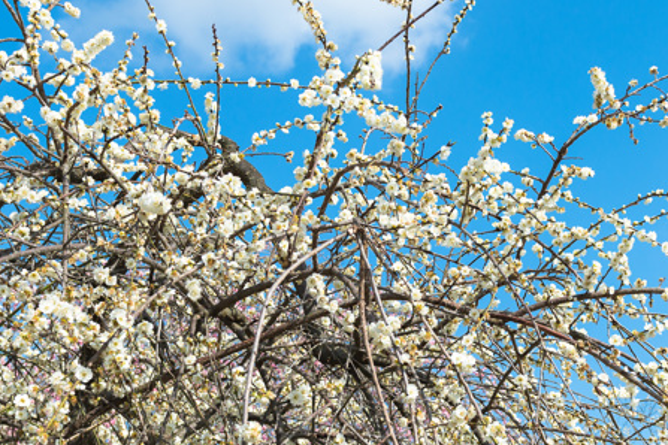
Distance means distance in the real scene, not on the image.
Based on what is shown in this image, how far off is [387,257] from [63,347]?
51.7 inches

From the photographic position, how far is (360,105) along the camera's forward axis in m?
3.39

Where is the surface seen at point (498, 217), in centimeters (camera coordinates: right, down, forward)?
(71, -2, 332)

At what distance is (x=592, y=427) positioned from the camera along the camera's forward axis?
339 centimetres

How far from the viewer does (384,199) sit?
3775mm

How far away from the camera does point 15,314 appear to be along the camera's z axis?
3367 millimetres

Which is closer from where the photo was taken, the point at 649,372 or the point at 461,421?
the point at 461,421

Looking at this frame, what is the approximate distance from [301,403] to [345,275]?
23.1 inches

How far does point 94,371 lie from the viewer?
3.46 m

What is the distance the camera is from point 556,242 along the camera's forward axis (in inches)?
143

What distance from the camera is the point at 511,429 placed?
295 cm

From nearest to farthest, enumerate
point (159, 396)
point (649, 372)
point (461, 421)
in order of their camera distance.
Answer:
point (461, 421), point (649, 372), point (159, 396)

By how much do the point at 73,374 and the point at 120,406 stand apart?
52cm

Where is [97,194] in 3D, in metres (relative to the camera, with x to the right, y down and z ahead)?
(-1.10, -0.12, 4.06)

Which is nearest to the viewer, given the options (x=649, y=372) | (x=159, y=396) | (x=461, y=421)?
(x=461, y=421)

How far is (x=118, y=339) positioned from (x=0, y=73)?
4.48 feet

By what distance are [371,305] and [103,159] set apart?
157cm

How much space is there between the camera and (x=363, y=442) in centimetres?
284

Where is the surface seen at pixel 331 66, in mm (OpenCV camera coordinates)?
(8, -671, 3547)

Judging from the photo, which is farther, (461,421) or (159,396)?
(159,396)

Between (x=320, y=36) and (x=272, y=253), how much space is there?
103 centimetres

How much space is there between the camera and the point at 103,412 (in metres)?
3.45

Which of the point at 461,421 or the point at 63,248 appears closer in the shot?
the point at 461,421
